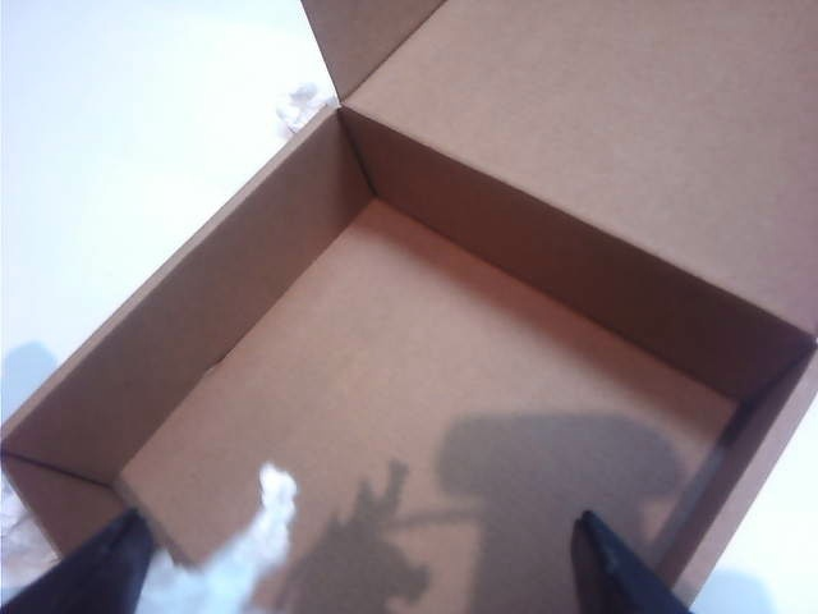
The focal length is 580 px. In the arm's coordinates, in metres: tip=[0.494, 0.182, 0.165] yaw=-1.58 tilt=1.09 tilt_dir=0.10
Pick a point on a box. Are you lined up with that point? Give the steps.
Box: pixel (509, 299)
Where the gripper would land if lowered straight down: (466, 595)
Error right in the picture ≈ 0.022 m
Error up in the picture ≈ 0.115 m
Picture right, in the arm's axes = (cos(yaw), sin(yaw)) = (cos(-1.58), sin(-1.58)) = (-0.009, -1.000)
Picture up, in the arm's axes = (-sin(yaw), cos(yaw)) = (1.000, -0.009)
Move = error right × picture right + error up × picture up = 0.022 × (-0.009, -1.000) + 0.115 × (1.000, -0.009) = (0.115, -0.023) m
Goal = tip + move = (0.494, 0.182) + (0.115, -0.023) = (0.609, 0.159) m
Distance to move = √(0.115² + (-0.023)²) = 0.117 m
Lined up (within 0.02 m)? 0.117 ≥ 0.02, so no
